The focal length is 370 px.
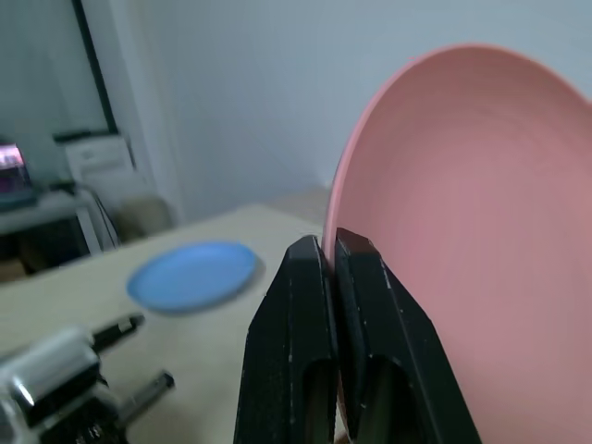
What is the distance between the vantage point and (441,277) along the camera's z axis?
12.7cm

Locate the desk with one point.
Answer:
(106, 301)

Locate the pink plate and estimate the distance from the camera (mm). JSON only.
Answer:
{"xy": [462, 231], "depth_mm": 135}

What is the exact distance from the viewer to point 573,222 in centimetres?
15.6

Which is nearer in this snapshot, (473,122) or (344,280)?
(344,280)

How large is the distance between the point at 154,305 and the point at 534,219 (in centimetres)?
46.2

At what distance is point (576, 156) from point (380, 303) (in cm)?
14.7

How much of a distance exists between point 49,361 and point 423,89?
218 millimetres

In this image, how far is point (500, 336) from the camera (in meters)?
0.131

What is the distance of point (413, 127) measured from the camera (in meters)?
0.123

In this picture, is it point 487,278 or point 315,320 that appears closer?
point 315,320

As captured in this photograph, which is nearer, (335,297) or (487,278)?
(335,297)

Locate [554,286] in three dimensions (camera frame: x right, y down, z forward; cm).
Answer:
(10.6, 2.6, 14.6)

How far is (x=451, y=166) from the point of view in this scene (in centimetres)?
13.8

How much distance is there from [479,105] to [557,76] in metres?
0.036

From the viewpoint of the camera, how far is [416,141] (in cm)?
12.6

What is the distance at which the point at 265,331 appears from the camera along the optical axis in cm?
6.3

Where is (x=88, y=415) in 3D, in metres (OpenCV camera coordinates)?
(-0.122, 0.116, 0.216)

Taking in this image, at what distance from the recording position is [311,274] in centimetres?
7.2
